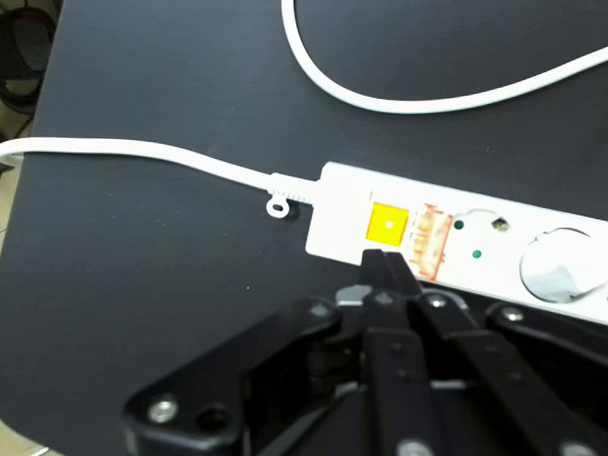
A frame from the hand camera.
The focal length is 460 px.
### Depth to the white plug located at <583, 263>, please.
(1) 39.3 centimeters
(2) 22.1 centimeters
2

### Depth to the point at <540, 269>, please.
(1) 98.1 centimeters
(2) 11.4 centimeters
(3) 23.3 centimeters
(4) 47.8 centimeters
3

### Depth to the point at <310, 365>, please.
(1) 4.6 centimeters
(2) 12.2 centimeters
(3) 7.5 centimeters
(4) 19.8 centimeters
2

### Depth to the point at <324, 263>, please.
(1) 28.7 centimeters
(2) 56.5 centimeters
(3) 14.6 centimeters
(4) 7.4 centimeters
1

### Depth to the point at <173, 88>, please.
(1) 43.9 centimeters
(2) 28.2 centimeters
2

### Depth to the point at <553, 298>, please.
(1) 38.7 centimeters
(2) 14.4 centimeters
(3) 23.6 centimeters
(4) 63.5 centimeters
3

